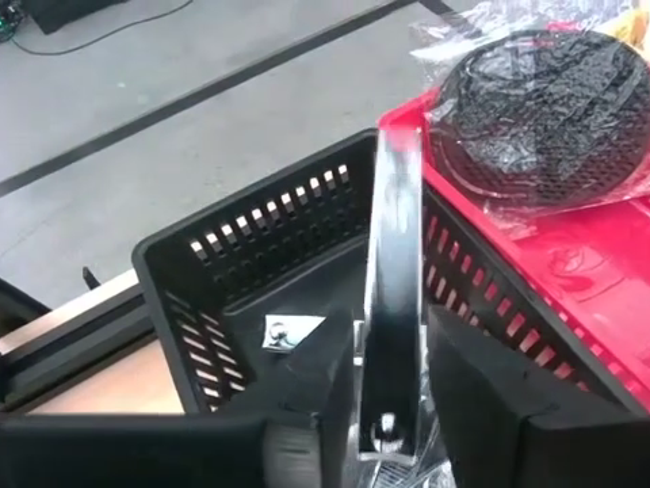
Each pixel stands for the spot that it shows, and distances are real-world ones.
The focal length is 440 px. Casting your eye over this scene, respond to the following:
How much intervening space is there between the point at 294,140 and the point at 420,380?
1.47 meters

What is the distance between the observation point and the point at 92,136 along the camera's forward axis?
1.70m

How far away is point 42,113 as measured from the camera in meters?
1.83

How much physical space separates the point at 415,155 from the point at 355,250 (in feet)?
0.30

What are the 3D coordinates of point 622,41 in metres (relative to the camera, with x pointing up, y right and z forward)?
(0.082, 0.120, 0.168)

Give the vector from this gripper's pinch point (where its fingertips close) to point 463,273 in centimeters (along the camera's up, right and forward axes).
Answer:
(0.9, 3.5, 5.4)

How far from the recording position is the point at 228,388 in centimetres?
16.1

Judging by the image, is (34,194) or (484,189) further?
(34,194)

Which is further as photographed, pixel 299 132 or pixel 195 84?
pixel 195 84

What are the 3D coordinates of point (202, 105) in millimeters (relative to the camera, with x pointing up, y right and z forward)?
(524, -459, 1694)

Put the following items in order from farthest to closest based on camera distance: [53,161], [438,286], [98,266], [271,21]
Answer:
[271,21], [53,161], [98,266], [438,286]

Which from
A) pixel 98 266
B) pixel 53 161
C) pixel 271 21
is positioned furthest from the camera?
pixel 271 21

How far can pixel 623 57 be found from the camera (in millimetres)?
167

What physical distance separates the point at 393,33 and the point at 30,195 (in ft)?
4.79

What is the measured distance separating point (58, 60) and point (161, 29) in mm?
470

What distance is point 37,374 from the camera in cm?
19.1

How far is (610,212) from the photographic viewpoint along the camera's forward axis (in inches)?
7.90

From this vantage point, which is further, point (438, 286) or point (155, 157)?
point (155, 157)

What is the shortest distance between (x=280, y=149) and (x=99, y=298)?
131.6 cm

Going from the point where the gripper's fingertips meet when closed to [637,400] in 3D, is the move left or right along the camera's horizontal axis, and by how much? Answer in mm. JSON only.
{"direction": "right", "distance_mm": 69}

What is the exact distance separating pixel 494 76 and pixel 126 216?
4.789 feet

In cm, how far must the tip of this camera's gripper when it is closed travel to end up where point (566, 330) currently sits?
5.9

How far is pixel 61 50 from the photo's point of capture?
2.07 m

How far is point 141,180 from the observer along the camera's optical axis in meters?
1.53

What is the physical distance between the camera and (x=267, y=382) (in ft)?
0.22

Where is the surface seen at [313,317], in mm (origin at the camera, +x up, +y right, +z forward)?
(-31, -5, 186)

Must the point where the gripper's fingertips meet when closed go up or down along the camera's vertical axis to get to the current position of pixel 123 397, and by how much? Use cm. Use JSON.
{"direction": "down", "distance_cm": 4.7}
